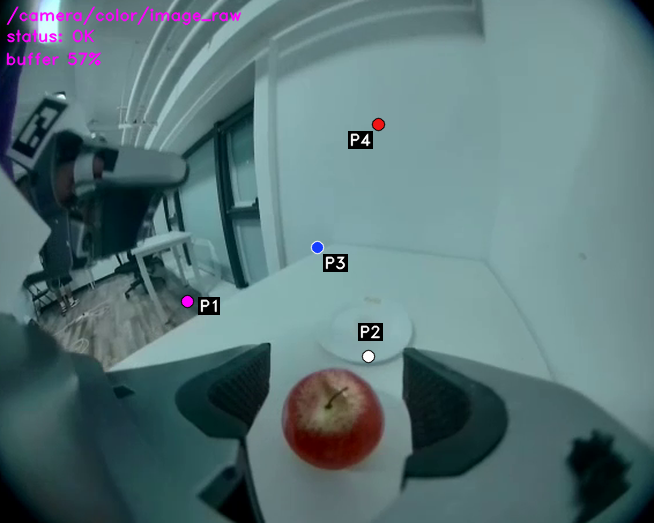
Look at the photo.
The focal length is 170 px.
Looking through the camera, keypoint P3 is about 83.3 cm away.
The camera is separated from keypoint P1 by 172.5 cm.
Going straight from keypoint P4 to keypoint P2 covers 70.6 cm.
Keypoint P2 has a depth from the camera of 21.9 cm.
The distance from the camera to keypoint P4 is 51.6 cm.
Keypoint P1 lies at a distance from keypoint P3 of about 189.2 cm.
